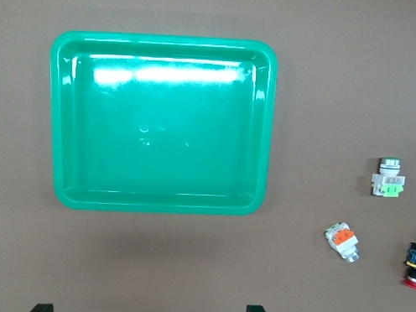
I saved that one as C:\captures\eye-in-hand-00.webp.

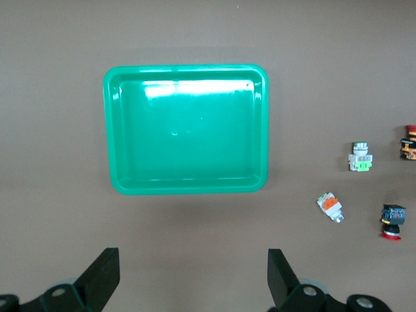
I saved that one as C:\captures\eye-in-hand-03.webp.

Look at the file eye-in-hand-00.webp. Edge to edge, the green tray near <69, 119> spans 330 millimeters.
